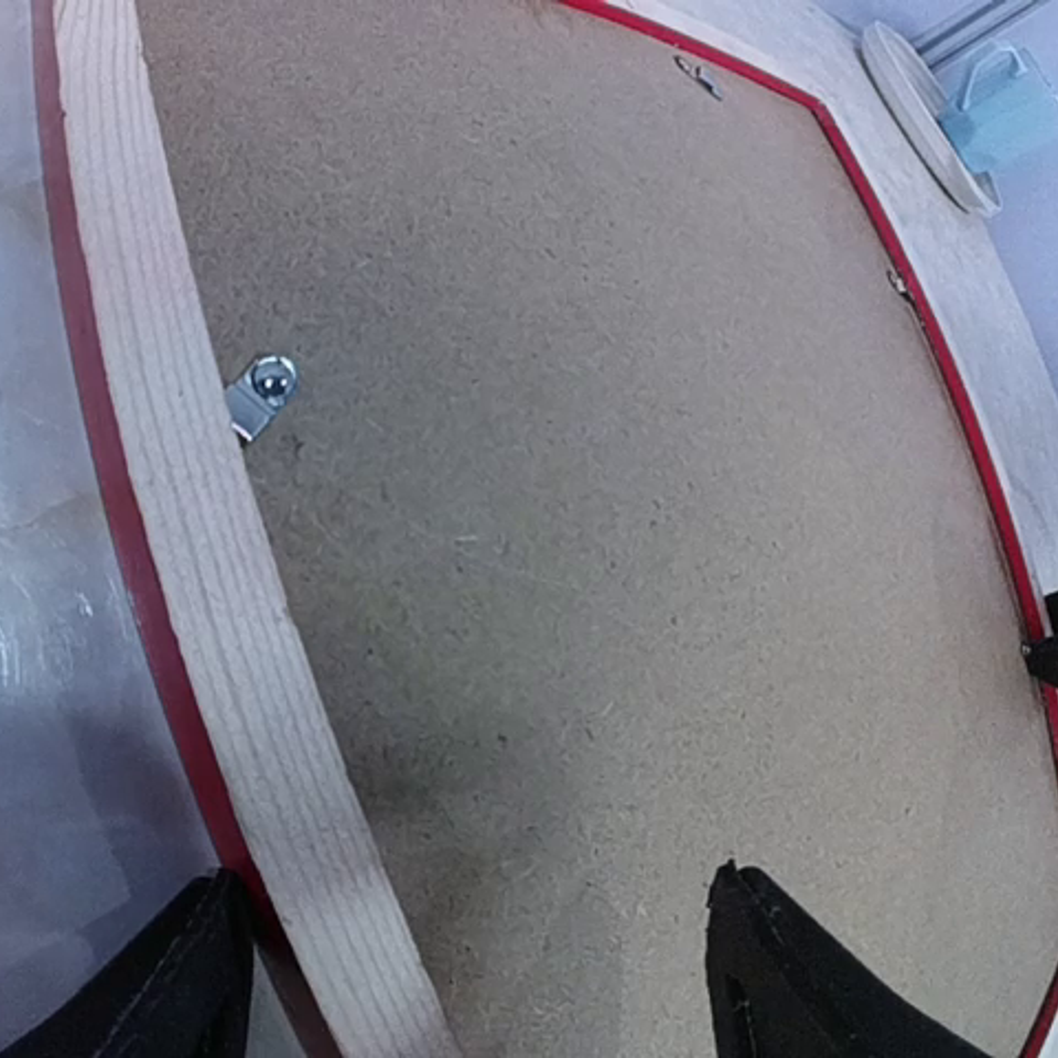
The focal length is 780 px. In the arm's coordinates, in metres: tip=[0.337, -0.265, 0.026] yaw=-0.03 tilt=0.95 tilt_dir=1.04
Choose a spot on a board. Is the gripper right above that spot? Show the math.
Board: at (640, 508)
Spot straight below the gripper: (412, 902)
Offset right in the image ≈ 0.052 m
Offset up in the image ≈ 0.073 m
Image right, in the arm's axes = (cos(yaw), sin(yaw)) = (cos(-0.03), sin(-0.03)) = (1.000, -0.030)
Image up, in the arm's axes = (-sin(yaw), cos(yaw)) = (0.030, 1.000)
Move = offset right × image right + offset up × image up = 0.052 × (1.000, -0.030) + 0.073 × (0.030, 1.000) = (0.054, 0.071) m
Target = tip + move = (0.337, -0.265) + (0.054, 0.071) = (0.391, -0.194) m
Distance to move = √(0.054² + 0.071²) = 0.089 m
Lined up (within 0.02 m)? 0.089 ≥ 0.02, so no
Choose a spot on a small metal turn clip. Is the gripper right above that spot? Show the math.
Small metal turn clip: at (261, 397)
Spot straight below the gripper: (412, 902)
Offset right in the image ≈ -0.027 m
Offset up in the image ≈ 0.076 m
Image right, in the arm's axes = (cos(yaw), sin(yaw)) = (cos(-0.03), sin(-0.03)) = (1.000, -0.030)
Image up, in the arm's axes = (-sin(yaw), cos(yaw)) = (0.030, 1.000)
Move = offset right × image right + offset up × image up = -0.027 × (1.000, -0.030) + 0.076 × (0.030, 1.000) = (-0.025, 0.077) m
Target = tip + move = (0.337, -0.265) + (-0.025, 0.077) = (0.312, -0.188) m
Distance to move = √((-0.025)² + 0.077²) = 0.081 m
Lined up (within 0.02 m)? 0.081 ≥ 0.02, so no
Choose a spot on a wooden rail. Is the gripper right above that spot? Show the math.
Wooden rail: at (177, 463)
Spot straight below the gripper: (412, 902)
Offset right in the image ≈ -0.041 m
Offset up in the image ≈ 0.060 m
Image right, in the arm's axes = (cos(yaw), sin(yaw)) = (cos(-0.03), sin(-0.03)) = (1.000, -0.030)
Image up, in the arm's axes = (-sin(yaw), cos(yaw)) = (0.030, 1.000)
Move = offset right × image right + offset up × image up = -0.041 × (1.000, -0.030) + 0.060 × (0.030, 1.000) = (-0.039, 0.061) m
Target = tip + move = (0.337, -0.265) + (-0.039, 0.061) = (0.298, -0.204) m
Distance to move = √((-0.039)² + 0.061²) = 0.072 m
Lined up (within 0.02 m)? 0.072 ≥ 0.02, so no
